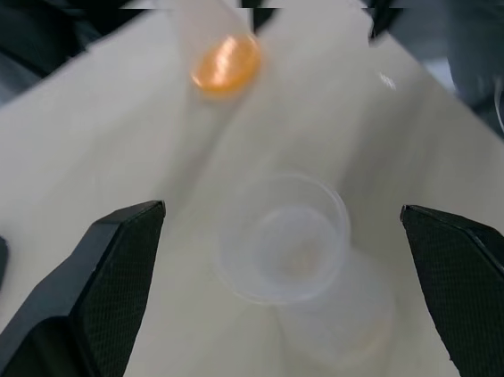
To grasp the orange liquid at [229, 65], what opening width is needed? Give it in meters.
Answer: 0.097 m
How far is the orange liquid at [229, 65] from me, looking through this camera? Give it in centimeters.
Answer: 46.6 cm
